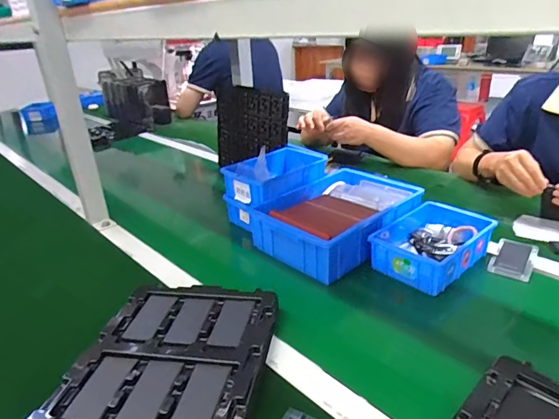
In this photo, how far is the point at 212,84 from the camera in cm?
193.5

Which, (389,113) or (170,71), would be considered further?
(170,71)

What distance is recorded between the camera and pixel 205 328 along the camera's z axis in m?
0.539

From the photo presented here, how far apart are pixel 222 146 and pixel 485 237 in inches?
30.50

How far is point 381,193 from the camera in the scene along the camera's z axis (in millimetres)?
794

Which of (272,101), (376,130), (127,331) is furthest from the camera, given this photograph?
(376,130)

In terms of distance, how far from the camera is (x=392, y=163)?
3.807 feet

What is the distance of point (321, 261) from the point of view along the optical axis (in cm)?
65.3

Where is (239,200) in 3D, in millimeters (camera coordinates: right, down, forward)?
(-84, -18, 848)

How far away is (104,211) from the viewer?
3.102ft

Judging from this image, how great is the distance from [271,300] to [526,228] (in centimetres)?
55.2

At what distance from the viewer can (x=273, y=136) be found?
3.345 feet

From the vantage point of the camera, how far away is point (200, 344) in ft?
1.685

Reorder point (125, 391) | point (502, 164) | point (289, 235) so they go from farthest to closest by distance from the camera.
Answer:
1. point (502, 164)
2. point (289, 235)
3. point (125, 391)

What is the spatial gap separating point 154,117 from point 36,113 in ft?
2.775

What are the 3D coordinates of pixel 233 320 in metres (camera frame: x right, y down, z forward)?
(-0.062, 0.148, 0.548)

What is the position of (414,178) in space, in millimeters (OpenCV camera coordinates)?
(358, -82, 1081)

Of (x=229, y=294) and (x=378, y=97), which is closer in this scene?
(x=229, y=294)

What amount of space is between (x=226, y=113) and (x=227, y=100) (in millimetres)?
42

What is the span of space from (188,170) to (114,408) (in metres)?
2.127

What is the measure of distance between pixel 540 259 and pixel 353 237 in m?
0.319

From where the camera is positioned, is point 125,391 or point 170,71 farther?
point 170,71

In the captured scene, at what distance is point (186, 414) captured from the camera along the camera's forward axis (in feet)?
1.385
